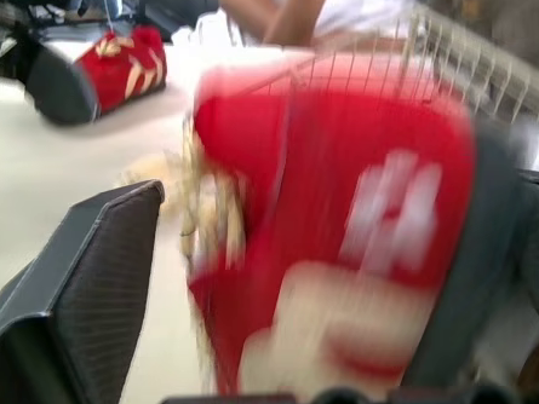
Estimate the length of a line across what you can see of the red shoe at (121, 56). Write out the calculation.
True span ≈ 7.2 cm
Edge pixels: (112, 33), (139, 97)
Span in pixels = √((139 − 112)² + (97 − 33)²) = 69 px
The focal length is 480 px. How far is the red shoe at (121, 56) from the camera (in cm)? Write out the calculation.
Distance = focal length × true span / span in pixels = 480 × 7.2 / 69 = 50.1 cm
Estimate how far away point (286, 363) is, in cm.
9.0
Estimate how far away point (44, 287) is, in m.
0.062
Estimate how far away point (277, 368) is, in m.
0.091
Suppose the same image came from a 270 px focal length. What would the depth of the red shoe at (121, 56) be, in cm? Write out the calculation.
Distance = focal length × true span / span in pixels = 270 × 7.2 / 69 = 28.2 cm
